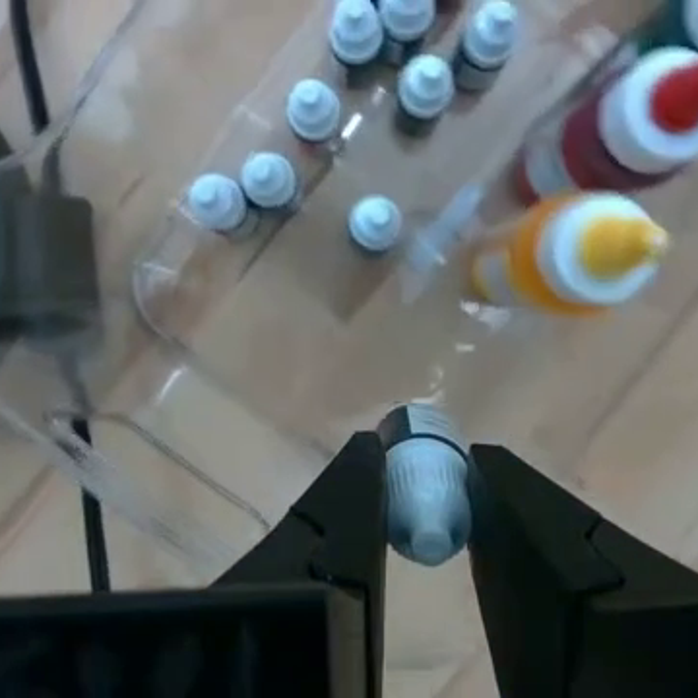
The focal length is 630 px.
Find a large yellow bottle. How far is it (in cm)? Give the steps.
Location: (571, 262)
Endpoints: (567, 197), (574, 315)
Size in pixels = √((574 − 567)² + (315 − 197)²) = 118 px
Physical size ≈ 3.2 cm
Depth = focal length × physical size ÷ size in pixels = 630 × 3.2 ÷ 118 = 17.1 cm
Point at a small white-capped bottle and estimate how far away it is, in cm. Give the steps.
Location: (489, 37)
Endpoints: (461, 38), (511, 54)
Size in pixels = √((511 − 461)² + (54 − 38)²) = 52 px
Physical size ≈ 1.8 cm
Depth = focal length × physical size ÷ size in pixels = 630 × 1.8 ÷ 52 = 21.8 cm
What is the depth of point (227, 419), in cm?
26.4
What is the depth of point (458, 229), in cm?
26.0
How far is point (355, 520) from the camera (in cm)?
7.2
